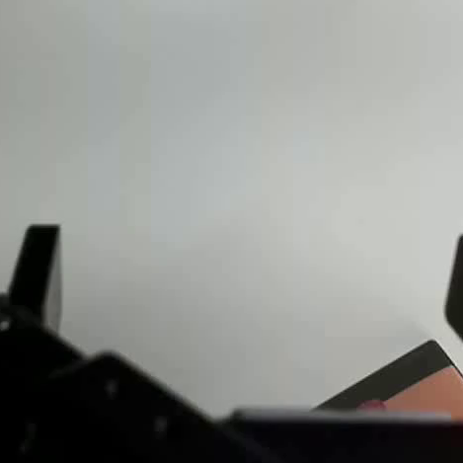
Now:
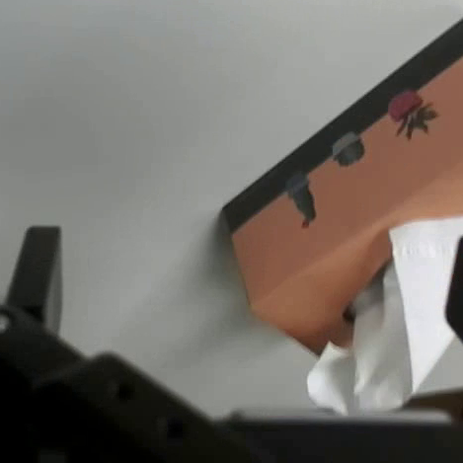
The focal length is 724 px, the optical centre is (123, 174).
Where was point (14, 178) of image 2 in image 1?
hidden
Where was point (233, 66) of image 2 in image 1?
[224, 346]
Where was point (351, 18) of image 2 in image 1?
[332, 322]
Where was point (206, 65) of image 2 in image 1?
[201, 341]
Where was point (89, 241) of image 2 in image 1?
out of view
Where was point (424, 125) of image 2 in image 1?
hidden
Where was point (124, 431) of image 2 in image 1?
on the gripper
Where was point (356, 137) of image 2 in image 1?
hidden
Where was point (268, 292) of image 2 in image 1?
out of view
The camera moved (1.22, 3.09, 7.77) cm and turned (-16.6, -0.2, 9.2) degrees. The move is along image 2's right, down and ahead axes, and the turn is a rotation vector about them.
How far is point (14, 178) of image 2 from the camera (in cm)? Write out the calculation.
Same point in image 1: hidden, so can't triangulate
Depth ≈ 58.1 cm
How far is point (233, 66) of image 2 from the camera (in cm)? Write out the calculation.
Same point in image 1: (224, 346)
Lens distortion: small
Corrected for the turn = (224, 346) rotated by (16.6, 0.2, -9.2) degrees = (233, 116)
Disparity in y = 116 - 66 = 50 px
Pixels from centre = 116 - 174 = -58 px
Depth = (focal length * move down - pixels from centre * move ahead) / disparity = (724 * 3.09 - (-58) * 7.77) / 50 = (2237.16 - (-450.66)) / 50 = 2687.82 / 50 = 53.8 cm
